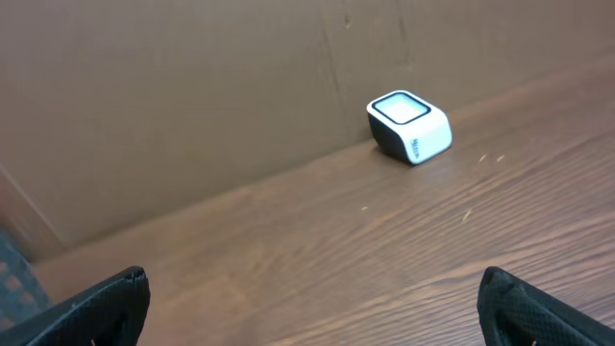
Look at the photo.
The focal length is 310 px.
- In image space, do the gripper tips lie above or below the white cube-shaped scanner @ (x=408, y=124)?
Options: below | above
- below
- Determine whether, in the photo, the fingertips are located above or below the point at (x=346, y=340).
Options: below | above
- above
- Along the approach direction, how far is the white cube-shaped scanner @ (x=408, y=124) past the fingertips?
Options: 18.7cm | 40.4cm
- 40.4cm
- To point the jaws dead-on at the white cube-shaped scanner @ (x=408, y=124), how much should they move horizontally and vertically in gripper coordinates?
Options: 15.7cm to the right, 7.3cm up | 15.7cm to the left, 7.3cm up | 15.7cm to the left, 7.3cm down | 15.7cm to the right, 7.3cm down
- 15.7cm to the right, 7.3cm down
